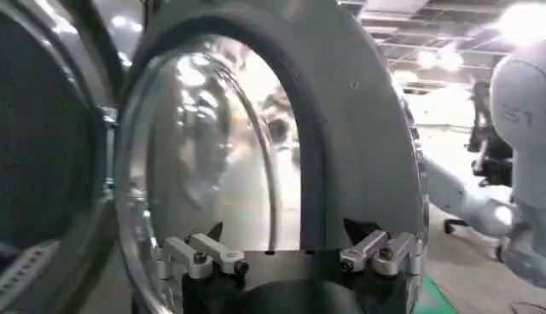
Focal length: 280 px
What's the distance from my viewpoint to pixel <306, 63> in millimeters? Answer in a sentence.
From the lens, pixel <306, 63> is about 187mm away.

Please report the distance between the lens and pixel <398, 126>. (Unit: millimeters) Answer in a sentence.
From the look of it, pixel <398, 126> is 174mm from the camera.

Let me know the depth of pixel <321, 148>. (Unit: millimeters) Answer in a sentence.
The distance from the camera to pixel <321, 148> comes out to 190mm.

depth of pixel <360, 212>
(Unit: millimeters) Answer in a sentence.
The scene depth at pixel <360, 212> is 182mm.

